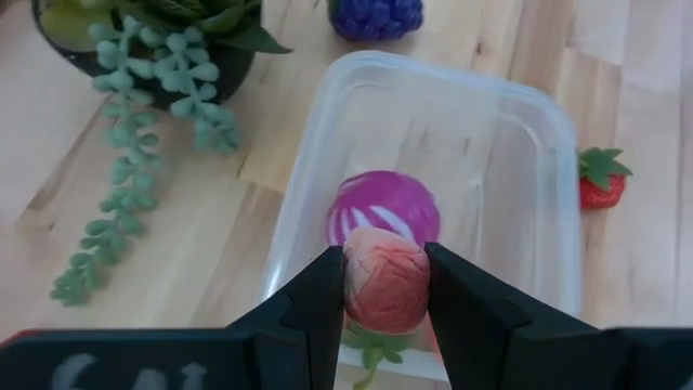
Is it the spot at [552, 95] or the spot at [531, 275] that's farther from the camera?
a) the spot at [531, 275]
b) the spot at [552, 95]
b) the spot at [552, 95]
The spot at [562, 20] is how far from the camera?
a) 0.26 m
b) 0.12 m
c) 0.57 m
a) 0.26 m
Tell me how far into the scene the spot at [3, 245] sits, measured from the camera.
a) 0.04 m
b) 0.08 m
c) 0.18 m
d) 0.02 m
c) 0.18 m
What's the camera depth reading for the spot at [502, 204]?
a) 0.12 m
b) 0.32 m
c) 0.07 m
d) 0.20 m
d) 0.20 m
